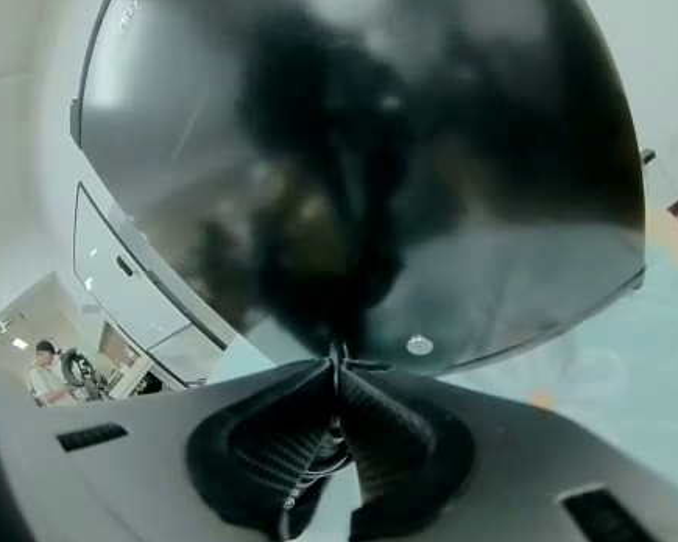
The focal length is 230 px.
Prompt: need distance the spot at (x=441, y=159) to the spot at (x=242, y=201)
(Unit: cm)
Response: About 12.4 centimeters apart.

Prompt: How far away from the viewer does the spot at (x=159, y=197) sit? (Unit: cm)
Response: Roughly 16.6 centimeters from the viewpoint.

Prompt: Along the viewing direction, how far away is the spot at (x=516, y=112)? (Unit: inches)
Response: About 3.0 inches.

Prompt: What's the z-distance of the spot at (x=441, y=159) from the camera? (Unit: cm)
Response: 10.1 centimeters, roughly.

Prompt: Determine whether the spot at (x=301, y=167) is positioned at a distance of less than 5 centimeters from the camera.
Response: No.

